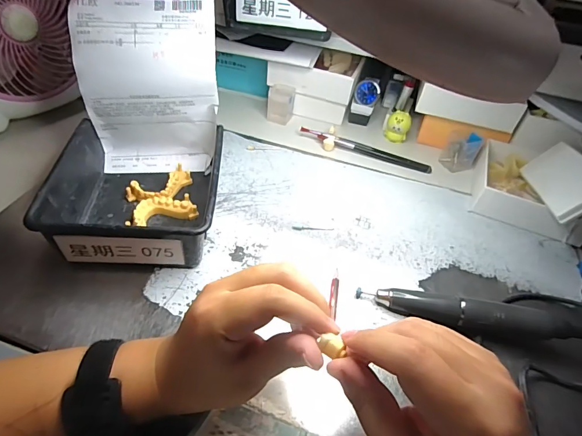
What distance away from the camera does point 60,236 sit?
0.33 meters

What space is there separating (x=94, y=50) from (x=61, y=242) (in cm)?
20.6

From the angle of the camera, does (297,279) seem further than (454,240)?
No

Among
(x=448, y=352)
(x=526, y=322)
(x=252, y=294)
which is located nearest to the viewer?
(x=448, y=352)

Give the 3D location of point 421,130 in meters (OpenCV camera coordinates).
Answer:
(0.196, -0.133, 0.579)

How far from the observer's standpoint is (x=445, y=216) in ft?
1.55

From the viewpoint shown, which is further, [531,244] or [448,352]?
[531,244]

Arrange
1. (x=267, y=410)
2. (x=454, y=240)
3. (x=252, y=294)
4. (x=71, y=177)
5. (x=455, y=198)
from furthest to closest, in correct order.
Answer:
(x=455, y=198), (x=454, y=240), (x=71, y=177), (x=267, y=410), (x=252, y=294)

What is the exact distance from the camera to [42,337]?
1.042 ft

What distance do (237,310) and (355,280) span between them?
0.20 metres

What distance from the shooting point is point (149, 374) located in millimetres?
245

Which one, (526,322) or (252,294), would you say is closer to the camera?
(252,294)

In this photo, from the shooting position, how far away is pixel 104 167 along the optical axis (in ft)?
1.52

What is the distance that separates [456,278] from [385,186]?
0.15 m

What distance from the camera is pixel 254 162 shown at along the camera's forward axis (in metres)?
0.51

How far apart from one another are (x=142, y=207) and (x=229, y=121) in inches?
9.37

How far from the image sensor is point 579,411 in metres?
0.32

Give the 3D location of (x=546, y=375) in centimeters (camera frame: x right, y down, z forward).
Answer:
(22.0, 13.6, 33.7)

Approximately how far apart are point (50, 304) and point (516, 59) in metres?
0.39

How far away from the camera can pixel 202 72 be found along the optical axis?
407 millimetres

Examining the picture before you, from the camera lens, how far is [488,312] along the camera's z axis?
1.133 feet

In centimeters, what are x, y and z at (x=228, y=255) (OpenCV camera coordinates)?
(-6.7, 4.0, 39.9)

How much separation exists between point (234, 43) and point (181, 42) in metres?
0.19
